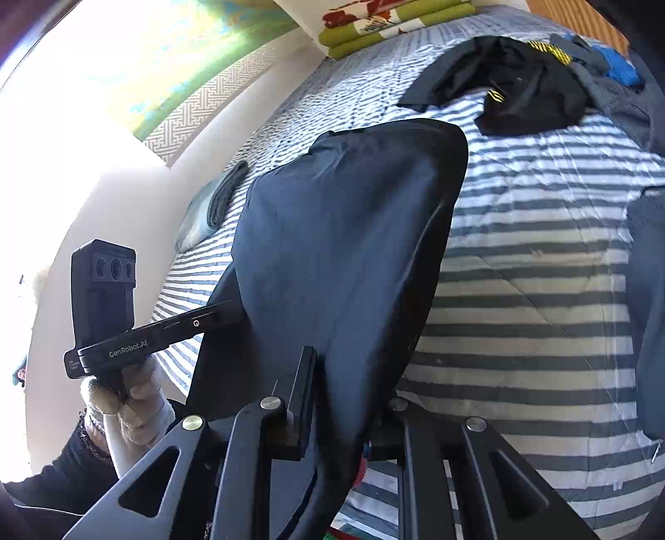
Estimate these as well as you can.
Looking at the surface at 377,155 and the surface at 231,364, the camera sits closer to the surface at 377,155.
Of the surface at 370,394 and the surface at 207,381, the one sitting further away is the surface at 207,381.
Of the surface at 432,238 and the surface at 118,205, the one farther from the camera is the surface at 118,205.
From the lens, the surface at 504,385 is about 12.1 cm away.
